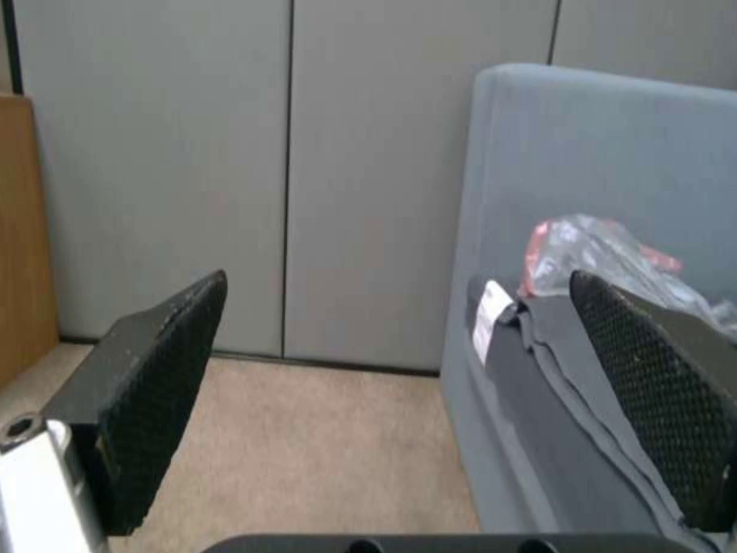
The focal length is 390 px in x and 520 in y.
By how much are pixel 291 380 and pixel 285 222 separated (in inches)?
11.50

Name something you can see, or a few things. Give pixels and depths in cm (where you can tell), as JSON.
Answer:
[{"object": "crumpled clear plastic bag", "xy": [599, 251]}, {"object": "grey sofa", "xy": [591, 194], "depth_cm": 76.5}]

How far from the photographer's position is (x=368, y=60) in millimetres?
847

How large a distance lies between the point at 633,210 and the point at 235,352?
36.93 inches

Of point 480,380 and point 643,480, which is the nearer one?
point 643,480

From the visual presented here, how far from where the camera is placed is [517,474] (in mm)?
473

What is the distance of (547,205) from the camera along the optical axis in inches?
30.27

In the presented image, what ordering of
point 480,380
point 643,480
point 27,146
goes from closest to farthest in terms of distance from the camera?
point 643,480 → point 480,380 → point 27,146

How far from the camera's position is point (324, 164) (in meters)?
0.902

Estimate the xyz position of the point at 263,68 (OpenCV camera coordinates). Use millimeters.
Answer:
(-228, -339, 842)

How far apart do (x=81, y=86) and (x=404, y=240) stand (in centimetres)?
76.1

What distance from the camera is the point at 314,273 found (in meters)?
0.973

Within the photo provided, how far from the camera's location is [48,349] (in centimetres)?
91.7

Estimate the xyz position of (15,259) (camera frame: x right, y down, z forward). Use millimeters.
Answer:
(-745, -28, 813)

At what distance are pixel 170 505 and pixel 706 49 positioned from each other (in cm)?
127.6

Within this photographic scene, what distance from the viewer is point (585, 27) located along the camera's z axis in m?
0.843

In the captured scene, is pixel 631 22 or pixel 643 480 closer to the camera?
pixel 643 480

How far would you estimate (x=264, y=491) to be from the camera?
684 millimetres
